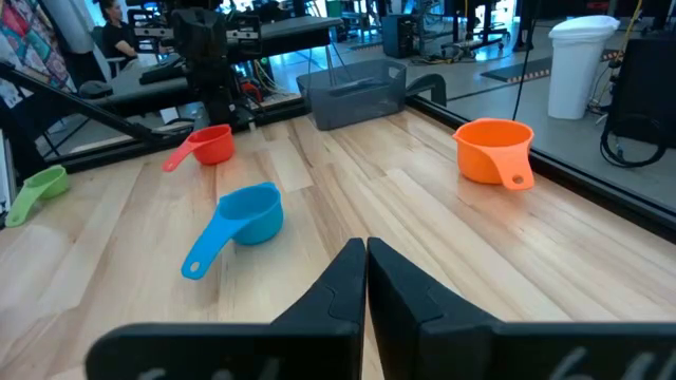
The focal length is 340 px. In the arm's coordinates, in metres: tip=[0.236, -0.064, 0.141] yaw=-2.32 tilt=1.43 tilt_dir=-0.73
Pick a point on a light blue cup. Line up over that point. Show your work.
Light blue cup: pixel (247, 220)
Going straight down, the gripper lands: below the picture
Error right in the picture ≈ -0.117 m
Error up in the picture ≈ 0.207 m
Picture right, in the arm's axes = (cos(yaw), sin(yaw)) = (cos(-2.32), sin(-2.32)) = (-0.681, -0.732)
Picture up, in the arm's axes = (-sin(yaw), cos(yaw)) = (0.732, -0.681)
Move = error right × picture right + error up × picture up = -0.117 × (-0.681, -0.732) + 0.207 × (0.732, -0.681) = (0.231, -0.055) m
New position = tip + move = (0.236, -0.064) + (0.231, -0.055) = (0.467, -0.119) m
Length of the move = √(0.231² + (-0.055)²) = 0.237 m
Already lined up (within 0.02 m)? 0.237 ≥ 0.02, so no
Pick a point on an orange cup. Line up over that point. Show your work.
Orange cup: pixel (503, 154)
Going straight down, the gripper lands: below the picture
Error right in the picture ≈ 0.157 m
Error up in the picture ≈ 0.251 m
Picture right, in the arm's axes = (cos(yaw), sin(yaw)) = (cos(-2.32), sin(-2.32)) = (-0.681, -0.732)
Picture up, in the arm's axes = (-sin(yaw), cos(yaw)) = (0.732, -0.681)
Move = error right × picture right + error up × picture up = 0.157 × (-0.681, -0.732) + 0.251 × (0.732, -0.681) = (0.077, -0.286) m
New position = tip + move = (0.236, -0.064) + (0.077, -0.286) = (0.313, -0.350) m
Length of the move = √(0.077² + (-0.286)²) = 0.296 m
Already lined up (within 0.02 m)? 0.296 ≥ 0.02, so no
